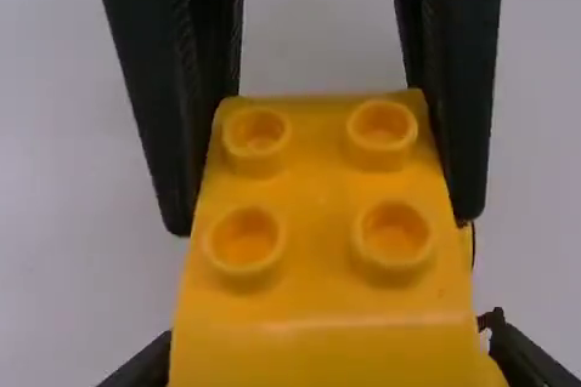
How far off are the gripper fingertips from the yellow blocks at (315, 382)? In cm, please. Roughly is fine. About 5 cm
